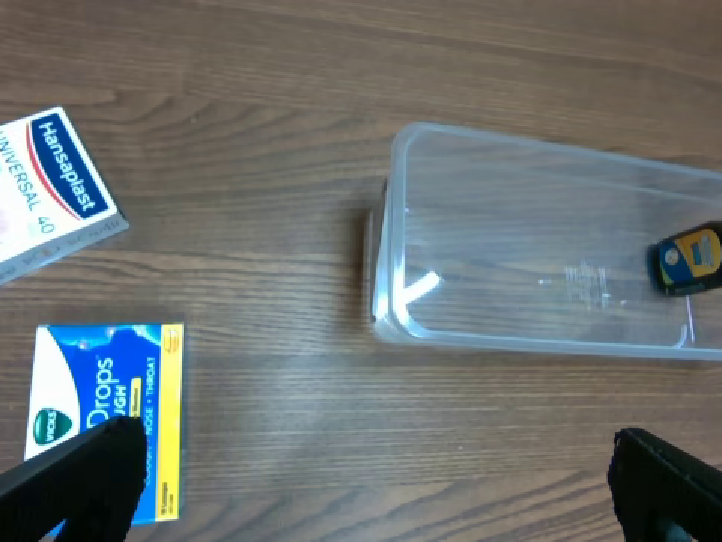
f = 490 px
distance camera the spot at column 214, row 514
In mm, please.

304 mm

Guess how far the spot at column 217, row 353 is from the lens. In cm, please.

32.9 cm

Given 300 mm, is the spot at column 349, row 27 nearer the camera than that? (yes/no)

no

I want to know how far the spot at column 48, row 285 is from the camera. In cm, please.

31.7 cm

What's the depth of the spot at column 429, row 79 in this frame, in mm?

426 mm

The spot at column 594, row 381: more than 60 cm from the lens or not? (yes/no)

no

